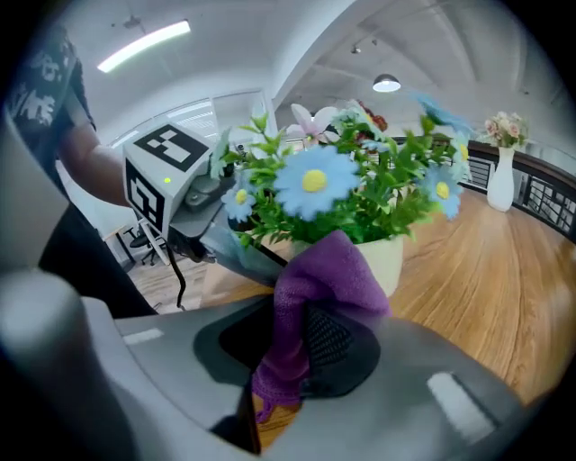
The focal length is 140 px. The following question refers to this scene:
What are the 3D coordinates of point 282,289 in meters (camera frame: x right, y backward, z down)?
(-0.006, -0.094, 0.046)

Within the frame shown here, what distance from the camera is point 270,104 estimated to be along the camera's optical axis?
6.845 feet

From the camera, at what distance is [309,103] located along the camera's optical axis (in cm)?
380.4

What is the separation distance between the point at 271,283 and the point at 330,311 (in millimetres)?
60

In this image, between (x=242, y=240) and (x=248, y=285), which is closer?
(x=242, y=240)

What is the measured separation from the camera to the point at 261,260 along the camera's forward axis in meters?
0.111

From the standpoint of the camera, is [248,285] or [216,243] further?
[248,285]

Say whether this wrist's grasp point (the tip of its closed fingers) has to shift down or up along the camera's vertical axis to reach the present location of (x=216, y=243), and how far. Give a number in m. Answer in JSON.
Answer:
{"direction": "up", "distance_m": 0.039}

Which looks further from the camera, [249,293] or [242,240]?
[249,293]

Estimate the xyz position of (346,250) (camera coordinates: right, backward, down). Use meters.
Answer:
(0.041, -0.093, 0.017)

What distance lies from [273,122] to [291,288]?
3.001 metres

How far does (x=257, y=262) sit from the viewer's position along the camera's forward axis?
110 mm

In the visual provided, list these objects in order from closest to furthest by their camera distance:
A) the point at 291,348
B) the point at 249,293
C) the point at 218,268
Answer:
the point at 291,348 → the point at 249,293 → the point at 218,268

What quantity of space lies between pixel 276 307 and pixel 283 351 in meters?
0.043

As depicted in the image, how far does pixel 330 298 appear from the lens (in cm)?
9.3

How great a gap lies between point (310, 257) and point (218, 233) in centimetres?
7.9

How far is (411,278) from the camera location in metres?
0.130

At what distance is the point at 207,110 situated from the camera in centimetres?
184.1

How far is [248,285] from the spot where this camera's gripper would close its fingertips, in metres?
0.091

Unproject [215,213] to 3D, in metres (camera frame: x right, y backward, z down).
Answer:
(-0.066, -0.113, -0.012)

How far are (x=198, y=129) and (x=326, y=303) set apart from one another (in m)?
3.165

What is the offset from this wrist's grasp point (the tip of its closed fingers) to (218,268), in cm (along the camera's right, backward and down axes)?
(-11.9, -11.2, 2.0)

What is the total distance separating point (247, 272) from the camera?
0.369ft

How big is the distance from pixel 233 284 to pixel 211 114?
3120mm

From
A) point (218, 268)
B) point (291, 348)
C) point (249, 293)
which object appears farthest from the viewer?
point (218, 268)

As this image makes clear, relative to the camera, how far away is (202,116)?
1.863m
